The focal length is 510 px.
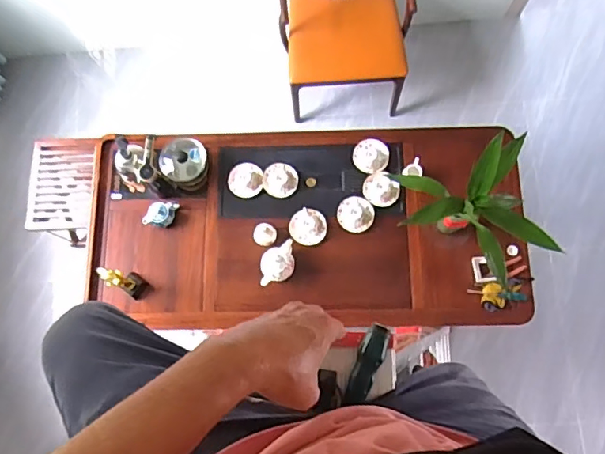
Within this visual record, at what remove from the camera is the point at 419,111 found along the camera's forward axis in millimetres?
2636

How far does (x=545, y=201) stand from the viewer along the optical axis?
2.460 m

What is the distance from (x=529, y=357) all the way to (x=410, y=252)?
994mm

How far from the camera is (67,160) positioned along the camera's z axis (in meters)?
2.392

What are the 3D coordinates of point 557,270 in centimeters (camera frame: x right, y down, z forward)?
(118.0, 20.3, 236.0)

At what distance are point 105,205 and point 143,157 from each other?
23.4cm

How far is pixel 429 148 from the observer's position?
1.851 meters

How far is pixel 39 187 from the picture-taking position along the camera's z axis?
90.76 inches

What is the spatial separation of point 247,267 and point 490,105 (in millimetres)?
1576

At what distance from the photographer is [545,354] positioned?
232.3 cm

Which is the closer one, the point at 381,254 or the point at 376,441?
the point at 376,441

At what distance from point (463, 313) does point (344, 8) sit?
53.68 inches

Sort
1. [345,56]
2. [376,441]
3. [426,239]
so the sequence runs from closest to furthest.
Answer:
[376,441] → [426,239] → [345,56]

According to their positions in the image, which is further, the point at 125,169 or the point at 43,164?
the point at 43,164

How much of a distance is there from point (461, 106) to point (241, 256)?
1482mm

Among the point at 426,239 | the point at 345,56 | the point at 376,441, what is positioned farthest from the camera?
the point at 345,56

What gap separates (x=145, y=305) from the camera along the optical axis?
5.882ft

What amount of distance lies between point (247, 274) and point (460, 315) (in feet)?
2.477

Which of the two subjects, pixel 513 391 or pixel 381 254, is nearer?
pixel 381 254

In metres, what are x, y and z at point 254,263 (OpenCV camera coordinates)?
(-0.170, 0.130, 1.803)

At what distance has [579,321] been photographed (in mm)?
2304

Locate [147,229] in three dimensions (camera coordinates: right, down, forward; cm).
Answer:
(-57.0, 1.0, 187.9)

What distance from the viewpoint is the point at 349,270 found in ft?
5.919
